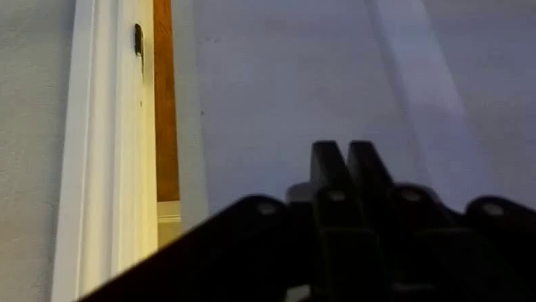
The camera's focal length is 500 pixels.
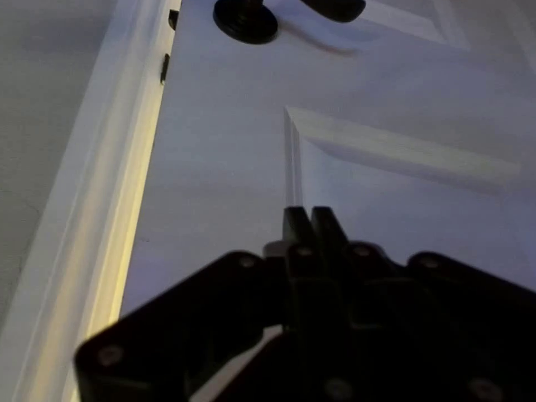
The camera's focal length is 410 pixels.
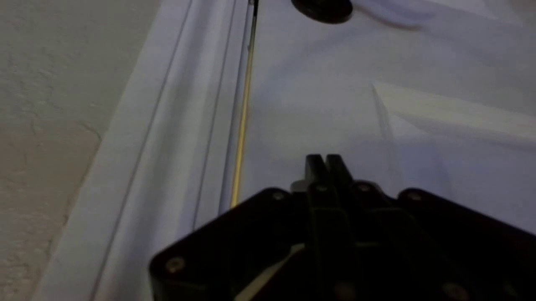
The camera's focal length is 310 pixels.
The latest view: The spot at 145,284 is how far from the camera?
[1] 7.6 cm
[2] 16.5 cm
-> 1
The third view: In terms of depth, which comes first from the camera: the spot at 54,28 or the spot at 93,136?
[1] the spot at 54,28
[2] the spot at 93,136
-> 2
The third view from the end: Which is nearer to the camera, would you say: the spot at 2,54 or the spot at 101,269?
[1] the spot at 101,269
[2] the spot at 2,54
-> 1
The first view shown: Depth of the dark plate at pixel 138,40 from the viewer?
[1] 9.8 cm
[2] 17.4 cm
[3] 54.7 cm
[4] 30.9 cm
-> 3
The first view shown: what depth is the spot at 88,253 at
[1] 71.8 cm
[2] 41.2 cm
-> 2
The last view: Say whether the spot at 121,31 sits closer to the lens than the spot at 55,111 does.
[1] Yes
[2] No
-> 2
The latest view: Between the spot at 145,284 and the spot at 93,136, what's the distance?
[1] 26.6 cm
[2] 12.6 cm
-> 2
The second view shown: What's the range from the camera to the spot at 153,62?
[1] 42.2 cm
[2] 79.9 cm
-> 1
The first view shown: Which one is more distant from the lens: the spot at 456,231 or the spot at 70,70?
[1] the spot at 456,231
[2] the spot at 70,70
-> 2
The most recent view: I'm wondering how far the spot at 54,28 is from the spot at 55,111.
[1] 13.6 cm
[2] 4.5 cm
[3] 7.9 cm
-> 3
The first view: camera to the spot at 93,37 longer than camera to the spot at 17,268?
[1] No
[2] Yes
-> 2
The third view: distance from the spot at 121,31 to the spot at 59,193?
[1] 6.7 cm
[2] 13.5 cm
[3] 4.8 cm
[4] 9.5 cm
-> 2
